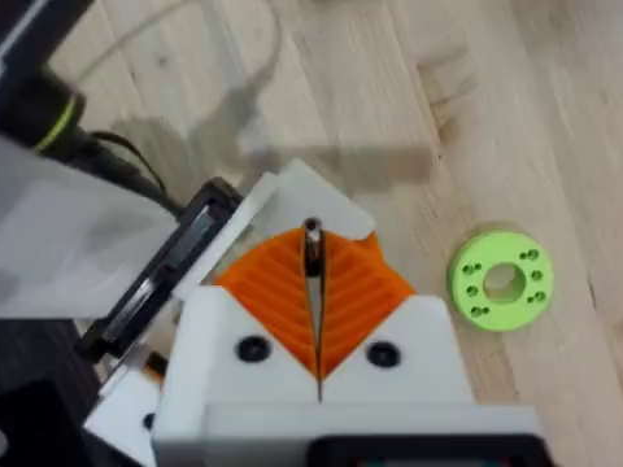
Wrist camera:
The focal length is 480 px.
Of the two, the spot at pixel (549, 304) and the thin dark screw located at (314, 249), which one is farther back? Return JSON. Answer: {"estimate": "spot at pixel (549, 304)"}
